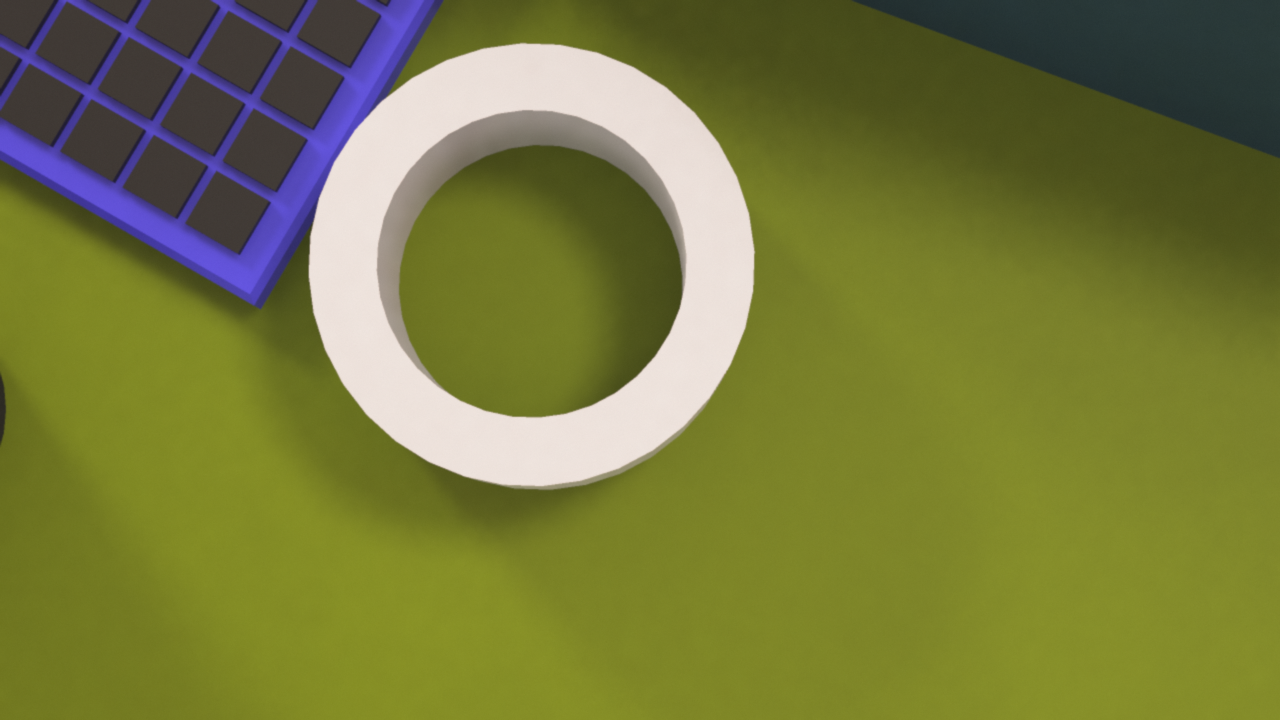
| camera range to the spot at pixel (667, 211) | 21.8 in |
| camera range to the spot at pixel (1126, 17) | 19.8 in |
| the spot at pixel (367, 406) camera range | 20.4 in |
| Distance (the spot at pixel (102, 212), the spot at pixel (667, 211)) | 5.8 in |
| depth of the spot at pixel (102, 212) | 21.9 in |
| the spot at pixel (335, 185) depth estimate | 20.6 in |
| depth at the spot at pixel (273, 542) | 22.2 in |
| the spot at pixel (1126, 17)–the spot at pixel (367, 406) distance | 8.0 in |
